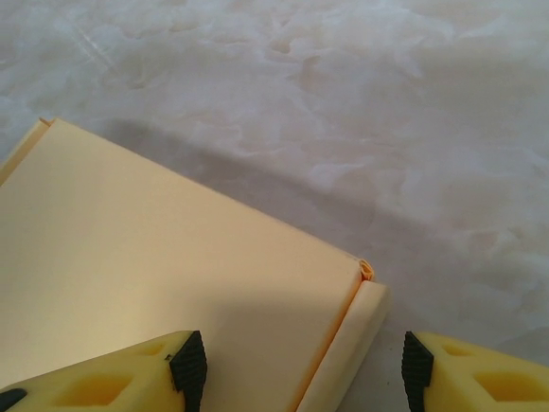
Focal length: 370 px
For the jaws to reach the cream cardboard box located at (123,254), they need to travel 5.6 centimetres to the left, 1.0 centimetres up and 2.9 centimetres forward.
